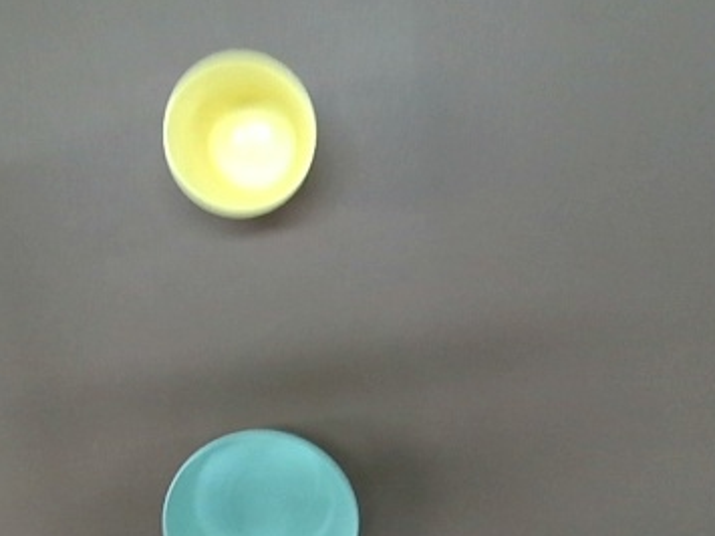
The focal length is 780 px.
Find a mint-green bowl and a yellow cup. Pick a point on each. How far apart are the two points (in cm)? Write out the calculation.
Mint-green bowl: pixel (260, 506), depth ≈ 52.2 cm
Yellow cup: pixel (238, 111), depth ≈ 45.6 cm
Gap across the image ≈ 24.1 cm
Depth gap = 52.2 - 45.6 = 6.6 cm
Straight-line distance = √(gap across the image² + depth gap²) = √(24.1² + 6.6²) = 25.0 cm
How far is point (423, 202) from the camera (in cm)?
47.3
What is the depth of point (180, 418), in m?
0.509
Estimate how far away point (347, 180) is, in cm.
47.2
